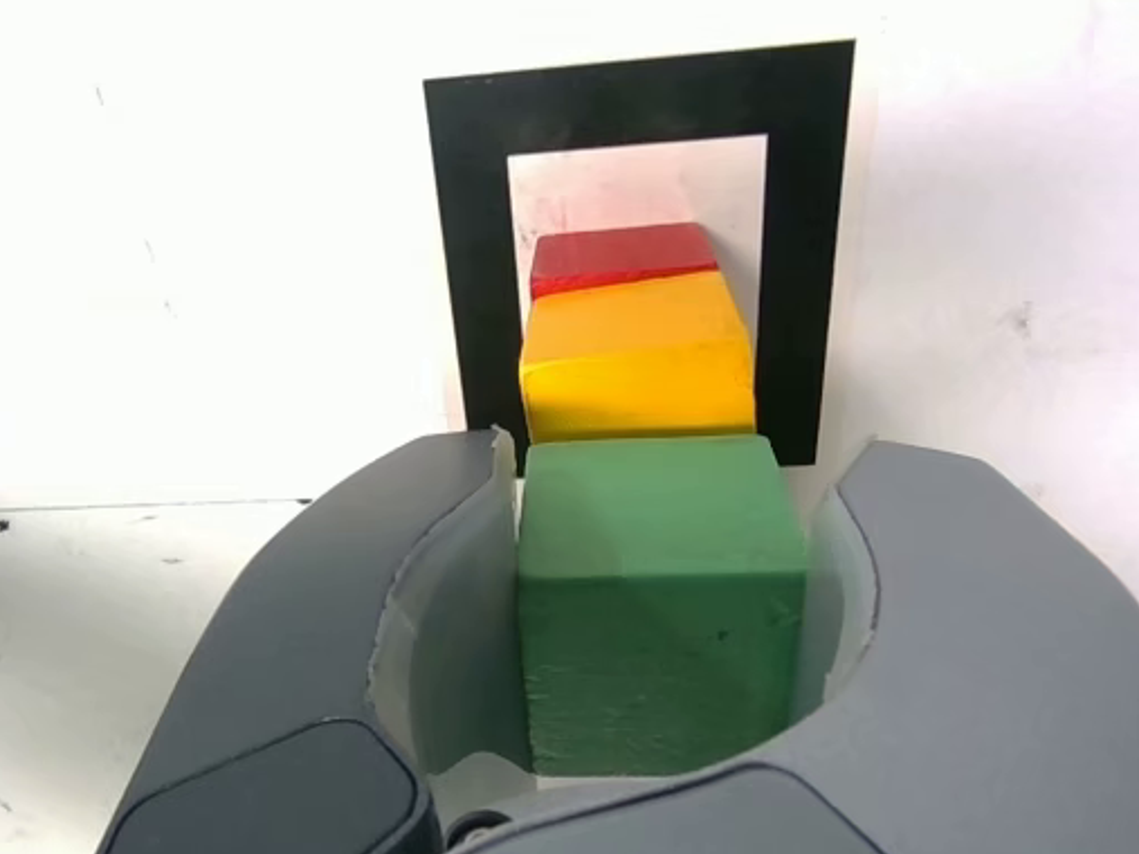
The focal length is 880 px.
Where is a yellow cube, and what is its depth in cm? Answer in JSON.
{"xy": [632, 360], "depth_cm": 15.1}
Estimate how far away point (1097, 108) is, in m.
0.196
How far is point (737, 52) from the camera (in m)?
0.195
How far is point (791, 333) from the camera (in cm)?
22.8
